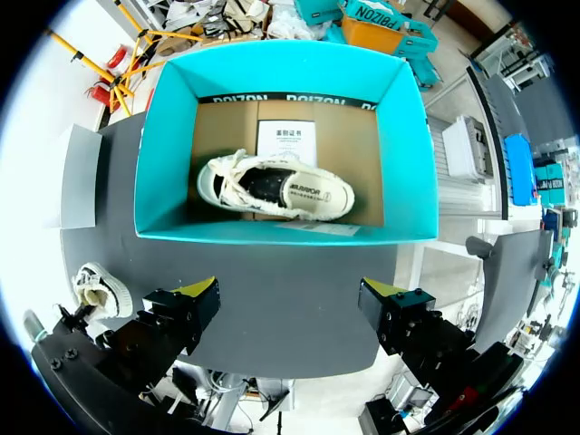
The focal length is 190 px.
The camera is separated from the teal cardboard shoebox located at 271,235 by 22.0 cm.
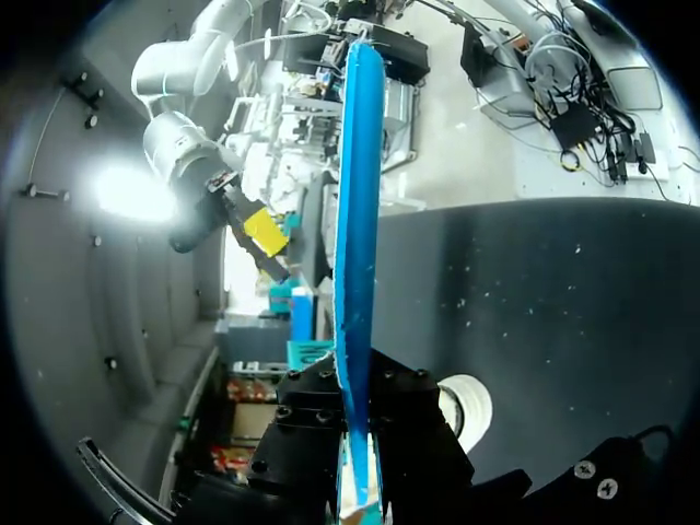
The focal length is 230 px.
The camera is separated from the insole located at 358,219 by 6.7 cm.
